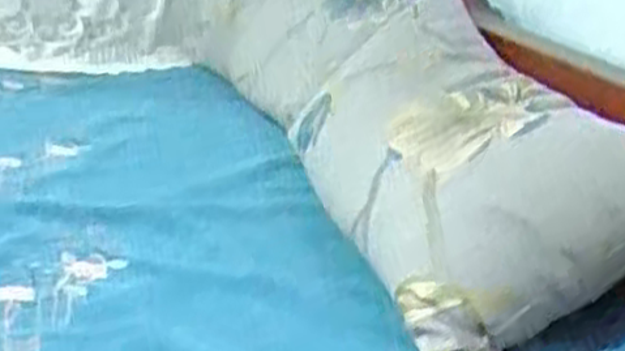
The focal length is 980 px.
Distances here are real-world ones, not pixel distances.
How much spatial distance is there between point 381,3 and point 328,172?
0.388 metres

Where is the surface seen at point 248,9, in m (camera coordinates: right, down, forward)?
(-0.110, -0.286, 1.684)

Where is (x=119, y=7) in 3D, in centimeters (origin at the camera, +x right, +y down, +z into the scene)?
(-33.3, -29.0, 168.2)

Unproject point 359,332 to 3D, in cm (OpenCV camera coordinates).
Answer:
(4.2, 14.1, 88.5)

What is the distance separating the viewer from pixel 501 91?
1.030 meters

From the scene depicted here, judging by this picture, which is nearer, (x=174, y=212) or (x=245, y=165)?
(x=174, y=212)

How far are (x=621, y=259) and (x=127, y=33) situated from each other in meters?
1.121

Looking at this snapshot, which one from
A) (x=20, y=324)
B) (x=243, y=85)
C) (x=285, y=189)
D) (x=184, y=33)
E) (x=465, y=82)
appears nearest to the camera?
(x=20, y=324)

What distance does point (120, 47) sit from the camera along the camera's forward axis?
69.24 inches

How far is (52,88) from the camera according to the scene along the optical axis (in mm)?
1555

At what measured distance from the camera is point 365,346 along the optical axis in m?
0.858

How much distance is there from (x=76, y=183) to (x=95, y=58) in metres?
0.596

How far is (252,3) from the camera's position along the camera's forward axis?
168.0cm

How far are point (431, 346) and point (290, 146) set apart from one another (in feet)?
1.656

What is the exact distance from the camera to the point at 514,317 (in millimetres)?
850

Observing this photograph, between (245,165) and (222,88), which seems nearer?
(245,165)

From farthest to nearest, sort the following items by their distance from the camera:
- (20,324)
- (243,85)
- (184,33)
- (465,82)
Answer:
(184,33)
(243,85)
(465,82)
(20,324)

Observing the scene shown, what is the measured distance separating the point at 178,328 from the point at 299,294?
158mm

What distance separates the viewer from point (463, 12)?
1273 mm

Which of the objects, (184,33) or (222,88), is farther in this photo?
(184,33)

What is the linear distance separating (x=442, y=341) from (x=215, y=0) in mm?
1057

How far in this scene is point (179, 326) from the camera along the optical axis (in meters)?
0.867

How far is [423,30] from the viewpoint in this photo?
125.9 centimetres
